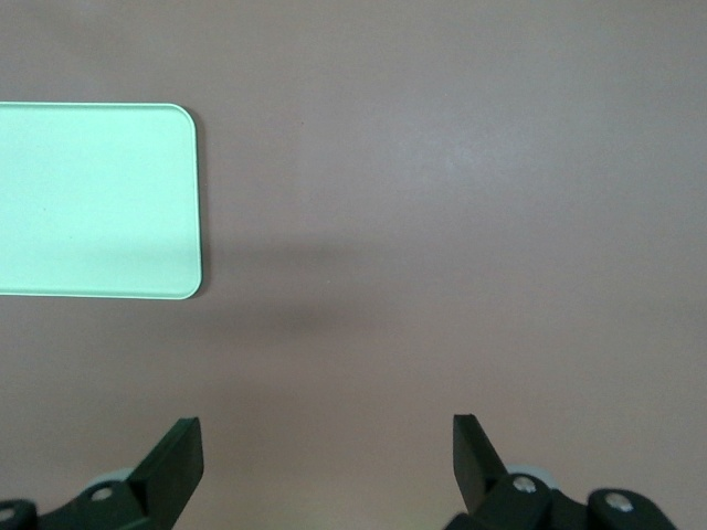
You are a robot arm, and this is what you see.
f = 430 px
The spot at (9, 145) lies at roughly 58 centimetres from the camera.
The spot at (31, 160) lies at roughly 58 centimetres from the camera.
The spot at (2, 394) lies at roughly 65 centimetres from the camera.
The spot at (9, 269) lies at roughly 61 centimetres from the camera.
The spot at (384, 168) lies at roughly 57 centimetres from the camera.
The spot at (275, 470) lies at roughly 65 centimetres from the camera.
